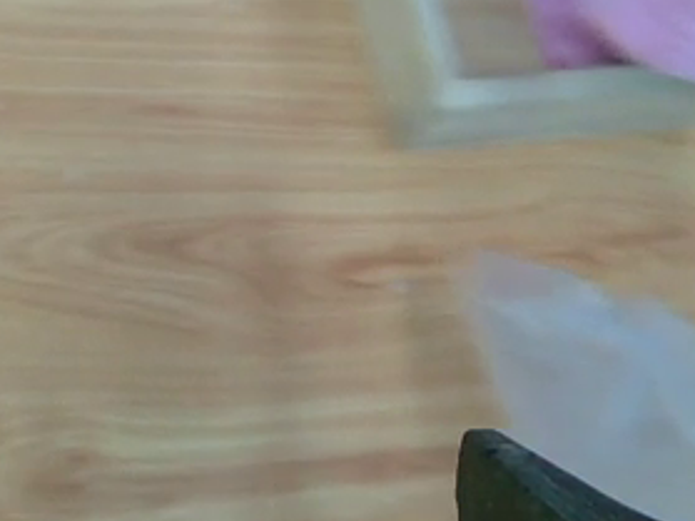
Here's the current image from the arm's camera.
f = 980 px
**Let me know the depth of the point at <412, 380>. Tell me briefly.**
Maybe 47.1 centimeters.

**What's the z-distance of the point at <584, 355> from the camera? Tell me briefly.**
It's roughly 51.5 centimeters from the lens.

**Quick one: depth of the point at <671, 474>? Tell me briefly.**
50.9 centimeters, roughly.

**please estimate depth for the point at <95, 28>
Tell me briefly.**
Looks like 46.0 centimeters.

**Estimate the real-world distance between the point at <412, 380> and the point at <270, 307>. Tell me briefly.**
Around 7.7 centimeters.

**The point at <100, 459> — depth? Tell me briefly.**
Depth: 40.2 centimeters.

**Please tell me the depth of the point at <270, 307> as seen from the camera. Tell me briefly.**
The point at <270, 307> sits about 45.4 centimeters away.

